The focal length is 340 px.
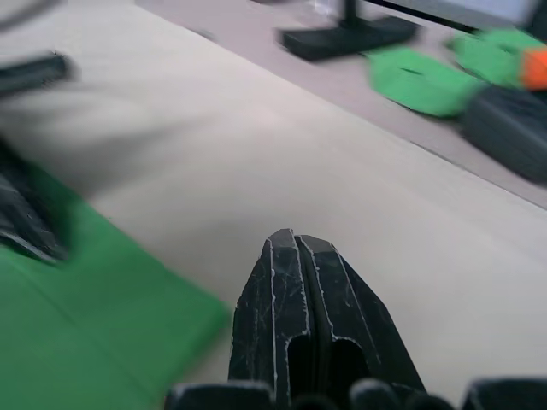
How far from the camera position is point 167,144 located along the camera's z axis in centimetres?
19.2

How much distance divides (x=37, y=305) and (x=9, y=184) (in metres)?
0.054

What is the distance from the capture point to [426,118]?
0.245m

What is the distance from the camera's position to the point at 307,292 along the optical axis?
0.066m

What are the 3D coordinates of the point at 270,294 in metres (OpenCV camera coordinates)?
(-0.001, 0.018, 0.065)

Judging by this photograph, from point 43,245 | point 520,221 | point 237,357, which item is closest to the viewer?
point 237,357

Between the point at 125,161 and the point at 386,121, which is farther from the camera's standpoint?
the point at 386,121

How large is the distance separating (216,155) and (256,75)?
11.6 centimetres

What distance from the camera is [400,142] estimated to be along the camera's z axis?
22.1 cm

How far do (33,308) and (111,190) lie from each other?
62 mm

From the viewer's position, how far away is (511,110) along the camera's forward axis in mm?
202

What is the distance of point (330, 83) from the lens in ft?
0.913

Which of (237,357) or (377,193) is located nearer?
(237,357)

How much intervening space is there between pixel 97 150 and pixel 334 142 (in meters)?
0.139

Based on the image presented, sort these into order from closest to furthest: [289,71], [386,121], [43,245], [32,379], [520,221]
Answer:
[32,379]
[43,245]
[520,221]
[386,121]
[289,71]

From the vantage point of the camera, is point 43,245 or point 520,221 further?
point 520,221

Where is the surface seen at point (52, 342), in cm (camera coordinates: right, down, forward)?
(-7.5, 4.7, 11.1)

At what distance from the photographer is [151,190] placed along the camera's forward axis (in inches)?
6.46

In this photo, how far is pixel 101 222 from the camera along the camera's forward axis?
0.148 meters

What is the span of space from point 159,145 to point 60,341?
0.112 m

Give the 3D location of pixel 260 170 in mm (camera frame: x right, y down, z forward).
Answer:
(-7, -18, 184)

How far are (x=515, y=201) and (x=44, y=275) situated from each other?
0.778 ft

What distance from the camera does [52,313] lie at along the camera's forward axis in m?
0.118
